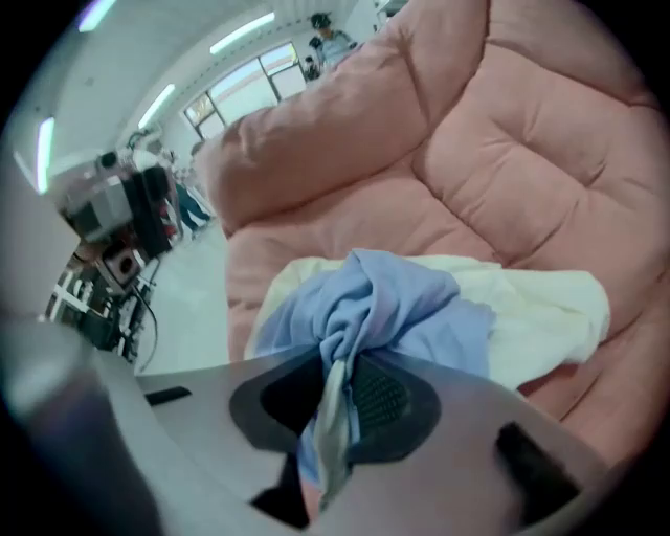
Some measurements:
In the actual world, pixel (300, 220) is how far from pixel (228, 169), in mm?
140 mm
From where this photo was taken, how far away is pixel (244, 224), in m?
0.246 m
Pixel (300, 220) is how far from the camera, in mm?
240 mm
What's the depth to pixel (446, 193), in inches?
7.9 in
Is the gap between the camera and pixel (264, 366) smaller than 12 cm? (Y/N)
Y
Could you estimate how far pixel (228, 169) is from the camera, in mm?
187 mm
